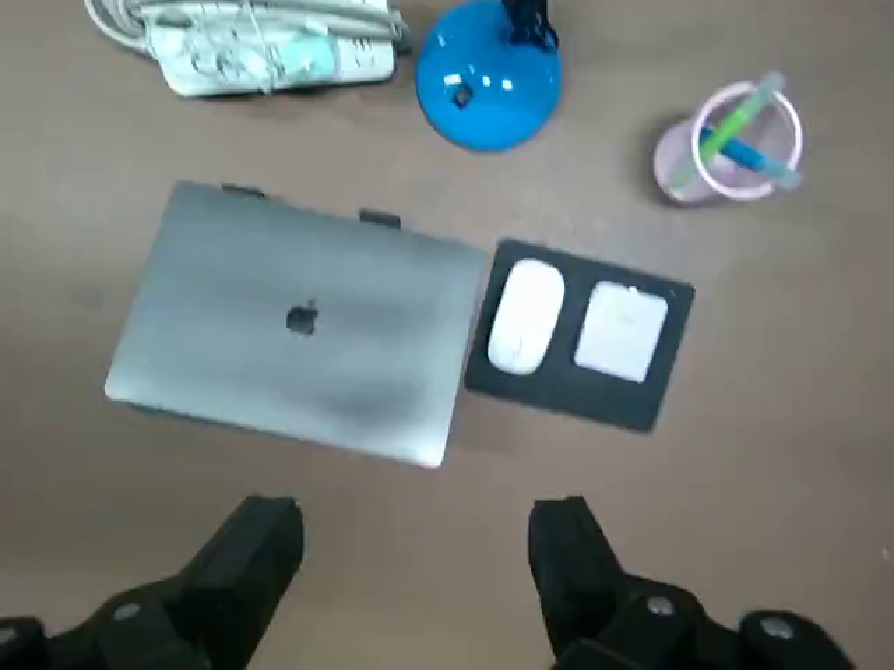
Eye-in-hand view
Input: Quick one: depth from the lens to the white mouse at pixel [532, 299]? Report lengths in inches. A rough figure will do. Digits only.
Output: 21
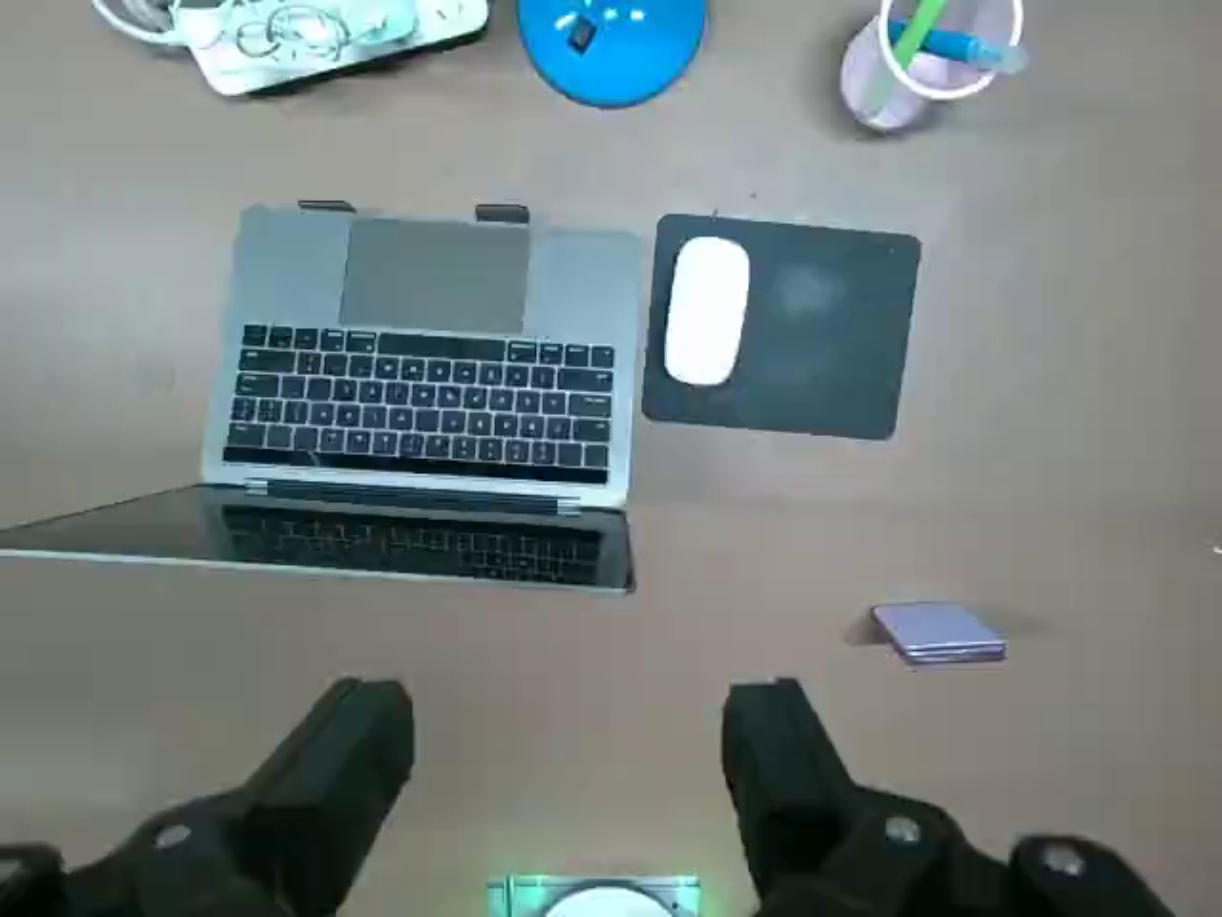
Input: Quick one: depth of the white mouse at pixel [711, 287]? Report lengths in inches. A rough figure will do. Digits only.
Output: 22
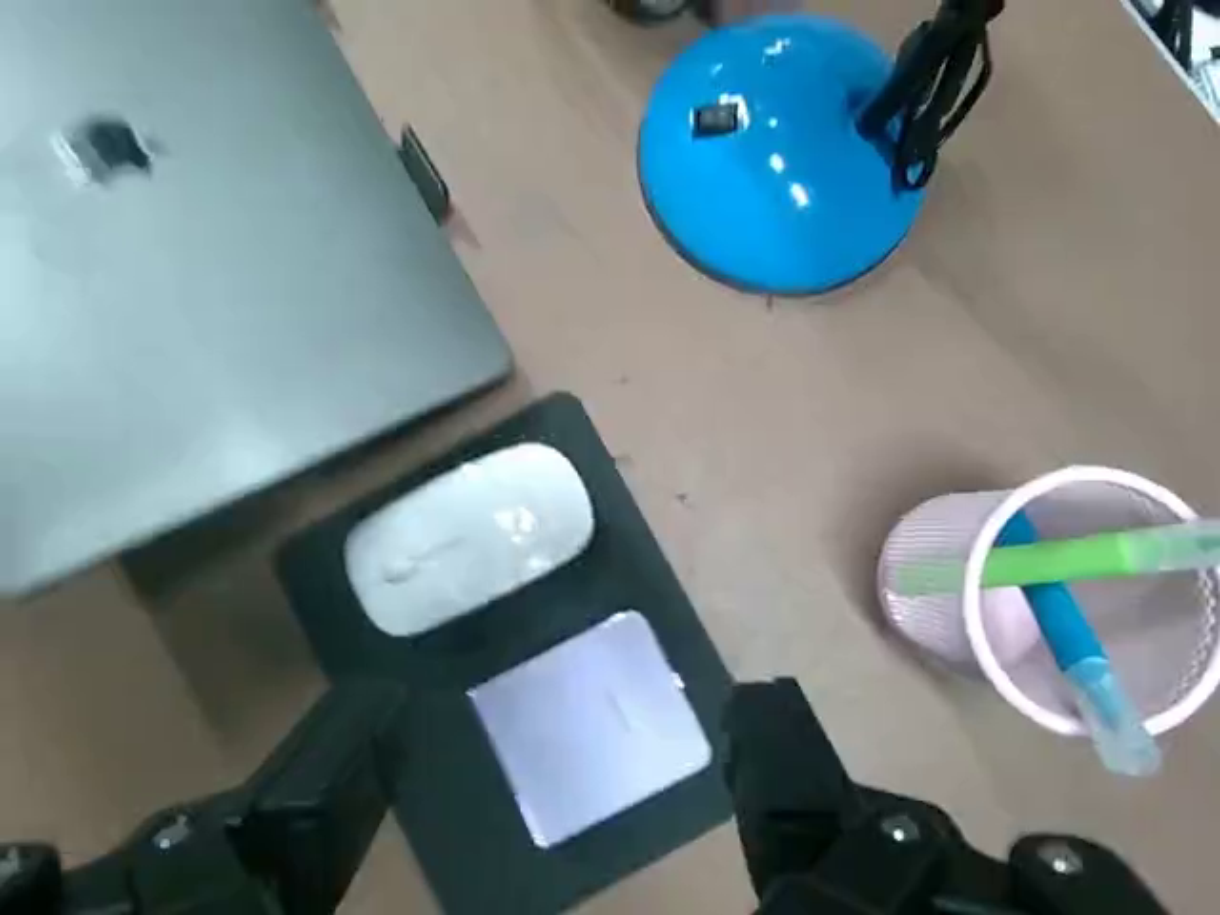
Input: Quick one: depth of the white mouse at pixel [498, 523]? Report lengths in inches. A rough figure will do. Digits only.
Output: 12
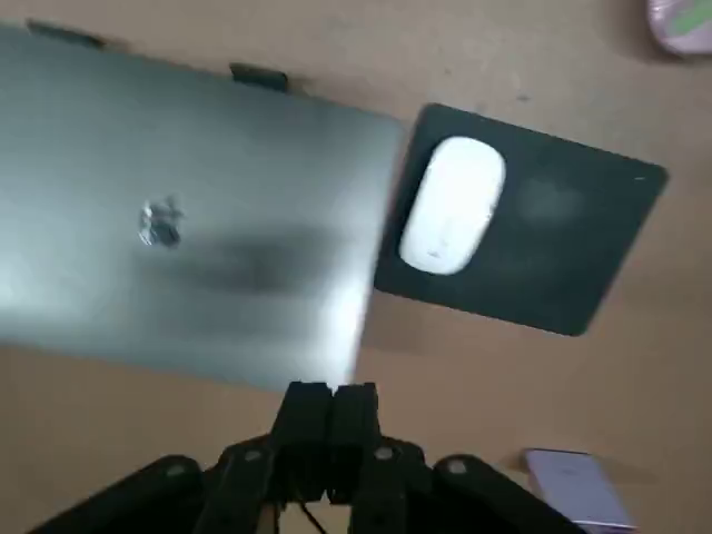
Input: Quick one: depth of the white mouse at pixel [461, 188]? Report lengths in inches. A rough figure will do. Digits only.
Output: 13
